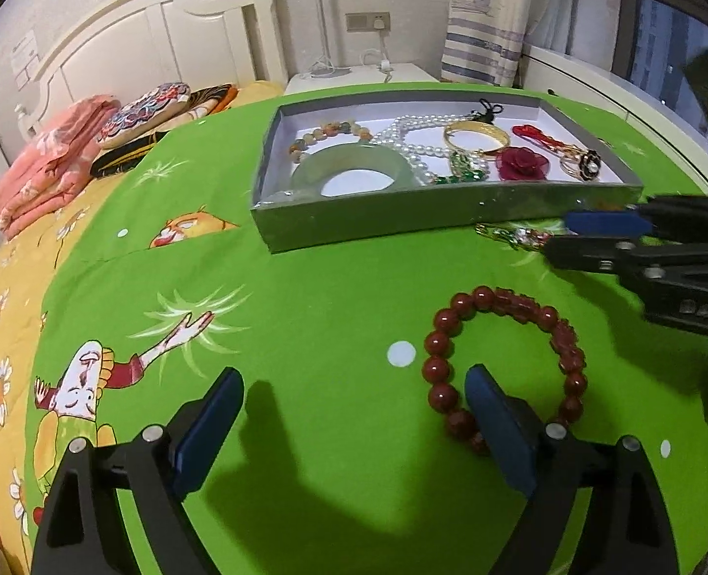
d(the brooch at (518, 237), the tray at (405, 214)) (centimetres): 7.2
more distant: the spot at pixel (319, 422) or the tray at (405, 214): tray at (405, 214)
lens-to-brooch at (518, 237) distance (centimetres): 16.2
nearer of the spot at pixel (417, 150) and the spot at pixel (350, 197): spot at pixel (350, 197)
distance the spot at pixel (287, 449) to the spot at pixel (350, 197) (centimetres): 11.8
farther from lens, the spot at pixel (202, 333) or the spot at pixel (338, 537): spot at pixel (202, 333)
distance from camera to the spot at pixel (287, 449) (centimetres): 10.8
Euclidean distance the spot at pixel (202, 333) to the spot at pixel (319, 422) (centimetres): 7.7
